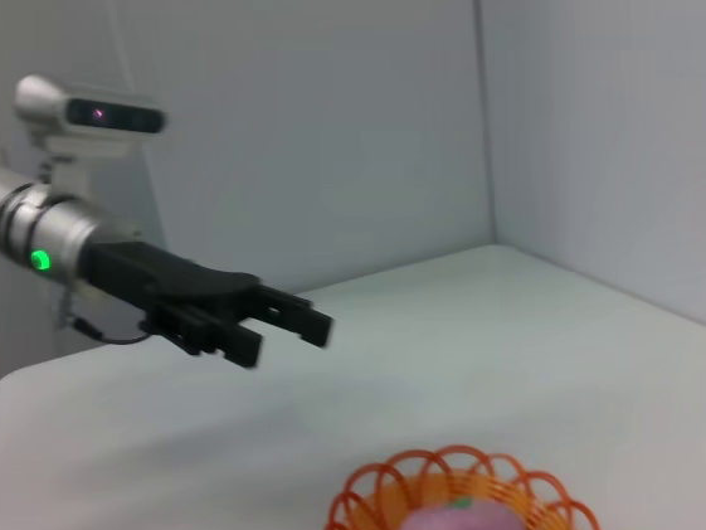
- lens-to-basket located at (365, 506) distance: 0.446 meters
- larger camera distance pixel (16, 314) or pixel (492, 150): pixel (16, 314)
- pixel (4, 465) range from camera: 0.648 meters
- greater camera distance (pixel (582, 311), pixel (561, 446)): pixel (582, 311)
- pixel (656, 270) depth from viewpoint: 0.749 meters
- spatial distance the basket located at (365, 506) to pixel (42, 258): 0.256 meters
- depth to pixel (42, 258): 0.488 meters
